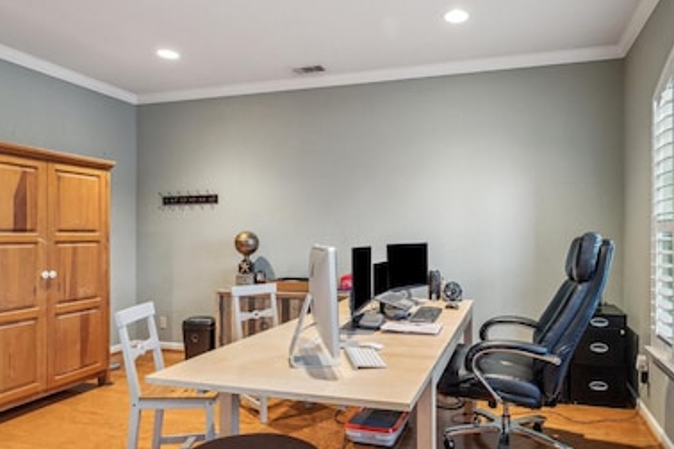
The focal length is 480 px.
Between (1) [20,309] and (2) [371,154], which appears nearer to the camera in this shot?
(1) [20,309]

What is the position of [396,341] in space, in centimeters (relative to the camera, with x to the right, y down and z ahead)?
(30, 57, 229)

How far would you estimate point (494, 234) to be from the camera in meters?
4.06

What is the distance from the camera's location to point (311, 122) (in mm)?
4745

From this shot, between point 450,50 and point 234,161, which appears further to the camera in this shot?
point 234,161

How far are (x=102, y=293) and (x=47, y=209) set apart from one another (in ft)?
2.72

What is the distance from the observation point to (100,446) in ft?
9.94

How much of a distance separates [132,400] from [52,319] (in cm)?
169

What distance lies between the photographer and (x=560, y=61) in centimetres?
385

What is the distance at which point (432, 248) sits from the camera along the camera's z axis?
4.25 metres

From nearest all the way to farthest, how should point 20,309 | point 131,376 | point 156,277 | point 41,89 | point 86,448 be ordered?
point 131,376 < point 86,448 < point 20,309 < point 41,89 < point 156,277

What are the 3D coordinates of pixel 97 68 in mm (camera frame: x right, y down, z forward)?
(-2112, -1400, 4582)

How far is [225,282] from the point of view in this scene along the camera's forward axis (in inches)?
200

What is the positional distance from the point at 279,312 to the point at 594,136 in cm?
315

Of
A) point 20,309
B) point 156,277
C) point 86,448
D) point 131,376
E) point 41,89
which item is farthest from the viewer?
point 156,277

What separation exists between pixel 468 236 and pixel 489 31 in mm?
1687

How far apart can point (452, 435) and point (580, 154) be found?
2535mm

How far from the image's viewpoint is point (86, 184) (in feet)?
13.5

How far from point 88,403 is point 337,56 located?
3.37 metres

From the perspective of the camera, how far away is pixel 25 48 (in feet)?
13.7

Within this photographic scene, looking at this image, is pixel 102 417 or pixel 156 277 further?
pixel 156 277

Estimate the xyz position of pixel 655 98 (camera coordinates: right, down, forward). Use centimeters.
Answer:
(198, -78, 276)

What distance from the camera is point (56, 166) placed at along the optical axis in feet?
12.7
